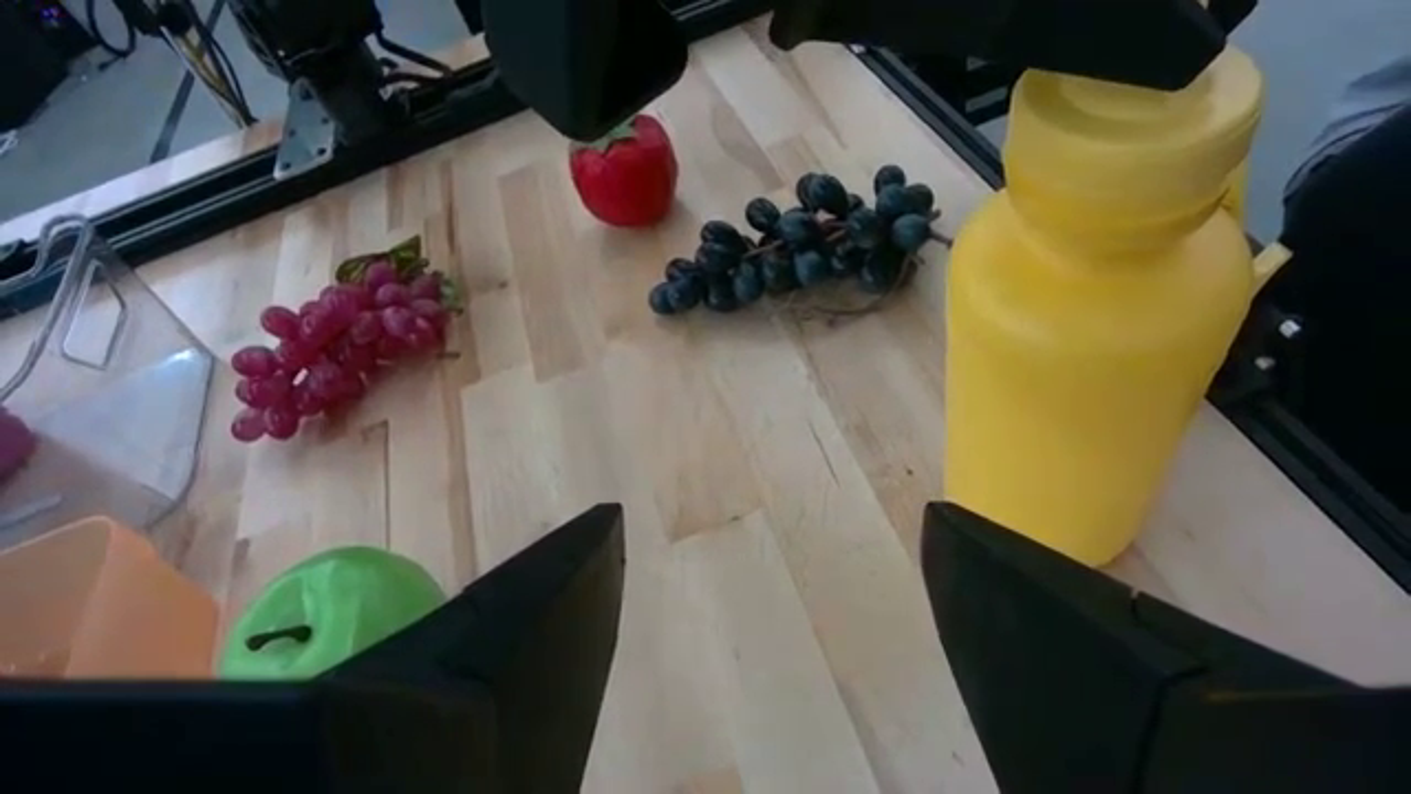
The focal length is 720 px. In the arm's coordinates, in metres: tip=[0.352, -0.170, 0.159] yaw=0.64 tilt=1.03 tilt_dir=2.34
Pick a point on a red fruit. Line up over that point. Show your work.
Red fruit: at (622, 168)
Where the gripper would land: (855, 766)
Offset right in the image ≈ -0.091 m
Offset up in the image ≈ 0.305 m
Image right, in the arm's axes = (cos(yaw), sin(yaw)) = (cos(0.64), sin(0.64)) = (0.802, 0.597)
Image up, in the arm's axes = (-sin(yaw), cos(yaw)) = (-0.597, 0.802)
Move = offset right * image right + offset up * image up = -0.091 * (0.802, 0.597) + 0.305 * (-0.597, 0.802) = (-0.255, 0.190) m
Goal = tip + move = (0.352, -0.170) + (-0.255, 0.190) = (0.097, 0.020) m
Length of the move = sqrt((-0.255)^2 + 0.190^2) = 0.318 m
Lined up before the move (within 0.02 m)? 0.318 >= 0.02, so no
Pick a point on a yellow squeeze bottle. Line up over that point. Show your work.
Yellow squeeze bottle: at (1092, 331)
Where the gripper would land: (855, 766)
Offset right in the image ≈ 0.073 m
Offset up in the image ≈ 0.066 m
Image right, in the arm's axes = (cos(yaw), sin(yaw)) = (cos(0.64), sin(0.64)) = (0.802, 0.597)
Image up, in the arm's axes = (-sin(yaw), cos(yaw)) = (-0.597, 0.802)
Move = offset right * image right + offset up * image up = 0.073 * (0.802, 0.597) + 0.066 * (-0.597, 0.802) = (0.019, 0.097) m
Goal = tip + move = (0.352, -0.170) + (0.019, 0.097) = (0.371, -0.073) m
Length of the move = sqrt(0.019^2 + 0.097^2) = 0.099 m
Lined up before the move (within 0.02 m)? 0.099 >= 0.02, so no
